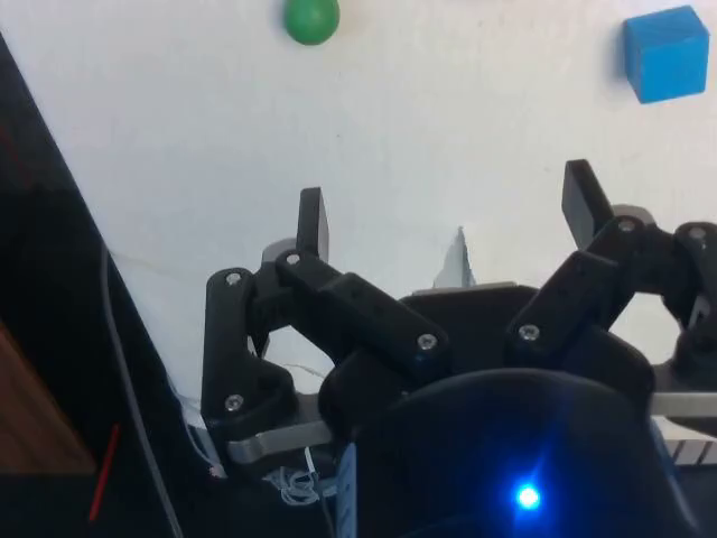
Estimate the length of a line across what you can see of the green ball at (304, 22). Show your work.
True span ≈ 4.2 cm
Edges: (282, 22), (338, 22)
Span in pixels = 338 - 282 = 56 px
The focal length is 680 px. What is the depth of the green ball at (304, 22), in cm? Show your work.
Depth = focal length · true span / span in pixels = 680 · 4.2 / 56 = 51.0 cm
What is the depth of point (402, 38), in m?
0.55
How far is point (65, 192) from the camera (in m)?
1.58
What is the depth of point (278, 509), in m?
1.11
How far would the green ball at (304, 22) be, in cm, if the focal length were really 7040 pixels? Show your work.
Depth = focal length · true span / span in pixels = 7040 · 4.2 / 56 = 528.0 cm
